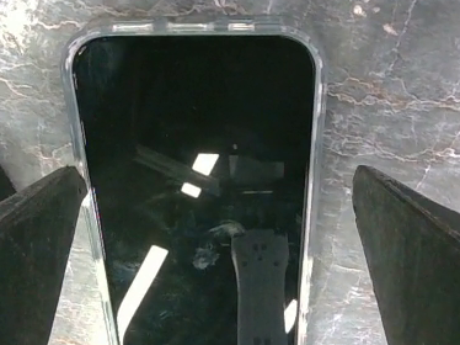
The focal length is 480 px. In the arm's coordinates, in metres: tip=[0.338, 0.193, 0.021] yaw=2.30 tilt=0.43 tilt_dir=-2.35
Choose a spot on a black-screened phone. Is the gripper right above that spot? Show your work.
Black-screened phone: pixel (193, 208)
Where the gripper would land: (216, 167)
Offset right in the picture ~ -0.008 m
Offset up in the picture ~ -0.016 m
Picture right, in the arm's axes = (cos(yaw), sin(yaw)) = (cos(2.30), sin(2.30)) = (-0.666, 0.746)
Picture up, in the arm's axes = (-sin(yaw), cos(yaw)) = (-0.746, -0.666)
Move = offset right * picture right + offset up * picture up = -0.008 * (-0.666, 0.746) + (-0.016) * (-0.746, -0.666) = (0.017, 0.005) m
Goal = tip + move = (0.338, 0.193) + (0.017, 0.005) = (0.355, 0.198) m
Distance to move = sqrt(0.017**2 + 0.005**2) = 0.018 m
Lined up (within 0.02 m)? 0.018 < 0.02, so yes
